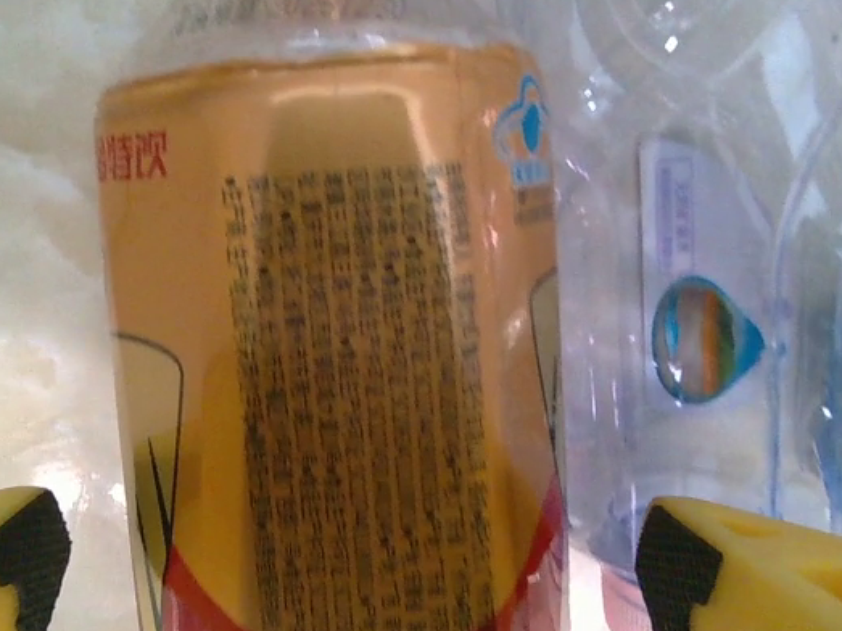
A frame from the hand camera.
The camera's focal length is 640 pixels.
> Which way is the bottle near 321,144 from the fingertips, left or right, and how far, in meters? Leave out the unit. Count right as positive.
-0.003
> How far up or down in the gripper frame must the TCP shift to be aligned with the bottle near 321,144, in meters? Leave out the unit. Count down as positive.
-0.057
